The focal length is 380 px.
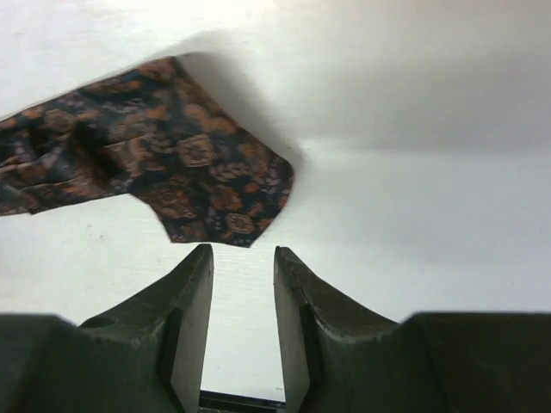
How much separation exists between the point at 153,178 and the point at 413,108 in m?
0.136

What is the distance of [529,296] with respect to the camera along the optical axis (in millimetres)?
222

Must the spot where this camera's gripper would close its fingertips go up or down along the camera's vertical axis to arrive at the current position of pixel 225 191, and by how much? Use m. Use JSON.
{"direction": "up", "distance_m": 0.026}

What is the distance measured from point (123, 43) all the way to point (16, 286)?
24.2cm

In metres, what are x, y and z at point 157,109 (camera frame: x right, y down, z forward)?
(-0.058, -0.047, 0.179)

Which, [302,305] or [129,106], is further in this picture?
[129,106]

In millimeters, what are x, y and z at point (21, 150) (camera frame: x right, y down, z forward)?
(-148, -33, 207)

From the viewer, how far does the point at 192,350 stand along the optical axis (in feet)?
0.320

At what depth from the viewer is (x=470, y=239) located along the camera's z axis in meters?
0.209

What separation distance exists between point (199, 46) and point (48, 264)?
0.215m

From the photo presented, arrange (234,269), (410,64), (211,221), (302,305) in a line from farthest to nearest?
(234,269) > (211,221) > (410,64) > (302,305)

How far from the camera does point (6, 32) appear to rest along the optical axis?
0.621 feet

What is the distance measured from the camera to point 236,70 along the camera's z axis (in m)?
0.182

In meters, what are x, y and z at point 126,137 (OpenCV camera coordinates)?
(-0.080, -0.037, 0.195)

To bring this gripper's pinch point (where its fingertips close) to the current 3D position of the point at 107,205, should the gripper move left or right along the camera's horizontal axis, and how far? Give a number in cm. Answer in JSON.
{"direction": "left", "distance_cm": 9.8}

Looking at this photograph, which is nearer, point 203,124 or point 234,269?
point 203,124

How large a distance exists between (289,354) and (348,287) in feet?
0.501

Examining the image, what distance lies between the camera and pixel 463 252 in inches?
8.43

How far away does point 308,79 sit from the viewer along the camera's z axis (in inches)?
7.05

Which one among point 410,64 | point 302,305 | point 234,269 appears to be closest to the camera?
point 302,305

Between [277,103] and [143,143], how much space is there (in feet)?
0.238

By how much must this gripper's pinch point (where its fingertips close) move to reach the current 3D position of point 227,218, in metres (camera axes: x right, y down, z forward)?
(-0.013, -0.011, 0.056)

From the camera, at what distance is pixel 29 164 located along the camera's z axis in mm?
196

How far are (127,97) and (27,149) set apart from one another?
3.00 inches

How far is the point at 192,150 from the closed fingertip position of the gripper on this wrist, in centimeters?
6.3

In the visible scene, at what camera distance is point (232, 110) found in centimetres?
19.2

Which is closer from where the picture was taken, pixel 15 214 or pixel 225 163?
pixel 225 163
